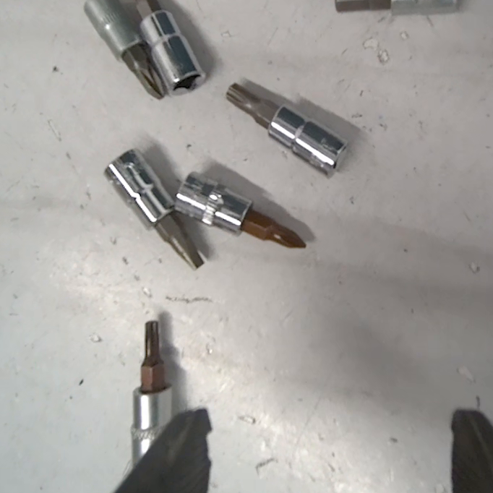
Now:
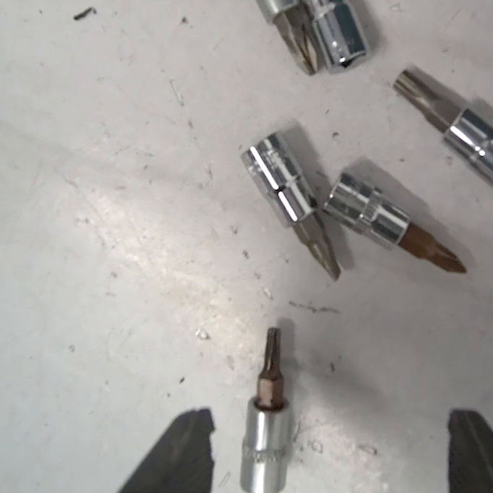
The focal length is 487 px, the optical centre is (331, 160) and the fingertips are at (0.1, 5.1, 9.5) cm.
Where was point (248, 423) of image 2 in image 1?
[135, 408]
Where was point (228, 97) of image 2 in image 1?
[98, 127]
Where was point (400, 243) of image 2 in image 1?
[242, 228]
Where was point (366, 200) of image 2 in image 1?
[212, 197]
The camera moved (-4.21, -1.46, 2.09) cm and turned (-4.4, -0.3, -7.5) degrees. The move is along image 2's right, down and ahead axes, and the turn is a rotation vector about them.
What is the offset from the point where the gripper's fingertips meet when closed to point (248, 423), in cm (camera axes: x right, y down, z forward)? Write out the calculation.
In image 1: (135, 408)
Lens distortion: small
Corrected for the turn = (135, 408) rotated by (4.4, 0.3, 7.5) degrees = (117, 336)
Shift in x = 117 - 248 = -131 px
Pixels from centre = 117 - 331 = -214 px
Depth = (focal length · move right - pixels from centre · move ahead) / shift = (487 · (-4.21) - (-214) · 2.09) / (-131) = (-2050.27 - (-447.26)) / (-131) = -1603.01 / (-131) = 12.2 cm
Right of the camera ≈ -2.1 cm
Down from the camera ≈ 6.1 cm
From the fingertips = (right, down, depth) - fingertips = (-2.1, 6.1, 12.2) - (0.1, 5.1, 9.5) = (-2.2, 1.0, 2.7) cm
Would the fingertips close on that exact spot? no
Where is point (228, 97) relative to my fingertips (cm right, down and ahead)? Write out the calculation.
In image 1: (98, 127)
Lens distortion: small
Corrected for the turn = (98, 127) rotated by (4.4, 0.3, 7.5) degrees = (107, 59)
Shift in x = 107 - 228 = -121 px
Pixels from centre = 107 - 331 = -224 px
Depth = (focal length · move right - pixels from centre · move ahead) / shift = (487 · (-4.21) - (-224) · 2.09) / (-121) = (-2050.27 - (-468.16)) / (-121) = -1582.11 / (-121) = 13.1 cm
Right of the camera = (x - centre x) · depth / focal length = (228 - 331) · 13.1 / 487 = -2.8 cm
Down from the camera = (y - centre y) · depth / focal length = (97 - 160) · 13.1 / 487 = -1.7 cm
From the fingertips = (right, down, depth) - fingertips = (-2.8, -1.7, 13.1) - (0.1, 5.1, 9.5) = (-2.9, -6.8, 3.6) cm
Would the fingertips close on that exact spot? no
